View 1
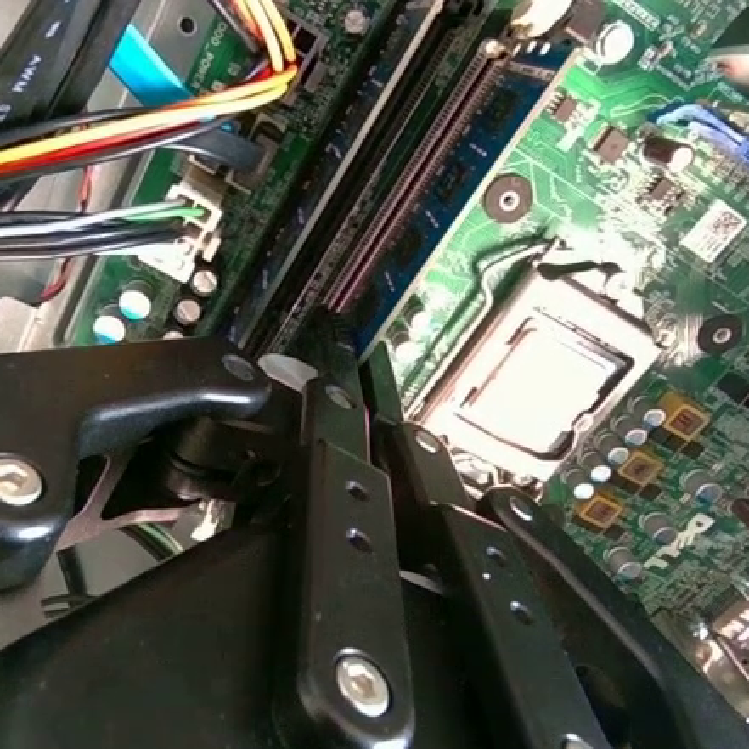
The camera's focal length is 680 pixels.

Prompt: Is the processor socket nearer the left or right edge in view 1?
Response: right

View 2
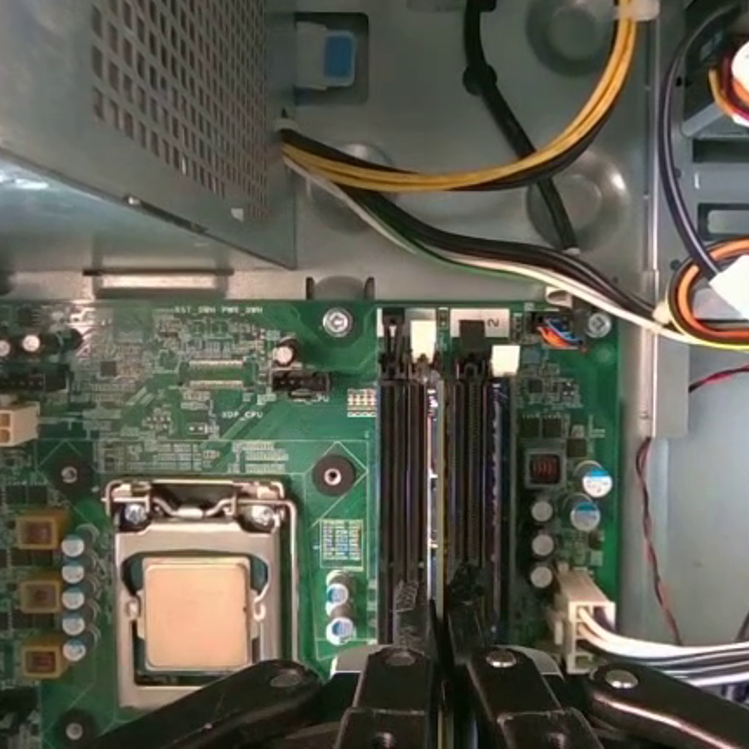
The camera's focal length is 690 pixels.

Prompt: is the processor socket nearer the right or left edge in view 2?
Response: left

